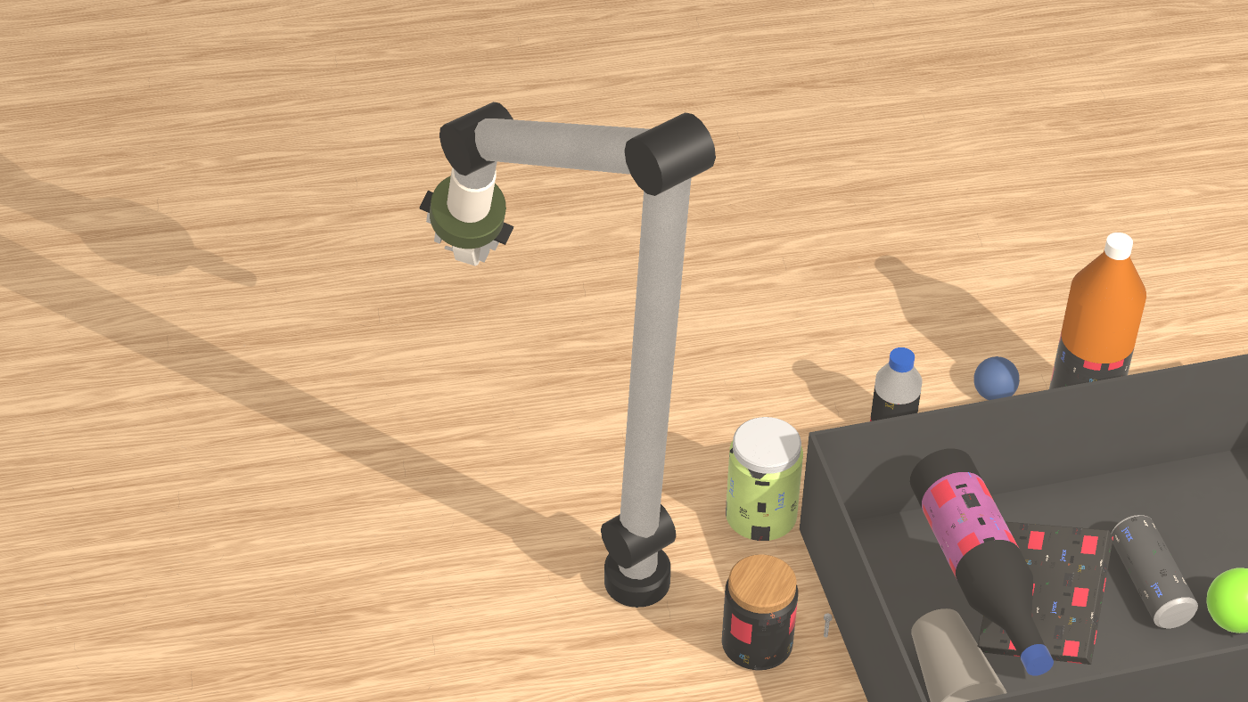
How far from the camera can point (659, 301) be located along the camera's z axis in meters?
2.21

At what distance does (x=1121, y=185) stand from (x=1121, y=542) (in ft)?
2.27

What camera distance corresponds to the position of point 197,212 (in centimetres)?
304.2

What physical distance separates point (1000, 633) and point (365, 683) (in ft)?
2.32

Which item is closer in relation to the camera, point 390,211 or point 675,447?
point 675,447

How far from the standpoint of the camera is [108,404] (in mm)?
2786

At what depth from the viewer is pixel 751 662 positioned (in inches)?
98.06

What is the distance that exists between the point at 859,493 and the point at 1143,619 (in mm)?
354

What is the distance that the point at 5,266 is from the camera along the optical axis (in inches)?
116.62

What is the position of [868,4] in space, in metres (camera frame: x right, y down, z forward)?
(0.372, -0.527, 3.392)

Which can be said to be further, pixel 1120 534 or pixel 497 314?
pixel 497 314

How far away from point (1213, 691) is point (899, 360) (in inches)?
21.59

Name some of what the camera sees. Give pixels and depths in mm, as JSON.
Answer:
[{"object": "jar", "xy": [759, 612], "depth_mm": 2431}, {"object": "bottle", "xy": [897, 387], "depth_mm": 2678}]

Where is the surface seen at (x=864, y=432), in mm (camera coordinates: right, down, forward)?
(275, 93, 2549)

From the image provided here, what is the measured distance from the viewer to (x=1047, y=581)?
244.6 centimetres

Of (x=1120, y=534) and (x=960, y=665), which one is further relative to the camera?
(x=1120, y=534)

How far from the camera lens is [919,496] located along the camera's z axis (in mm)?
2524

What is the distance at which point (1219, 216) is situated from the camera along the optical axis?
120.35 inches
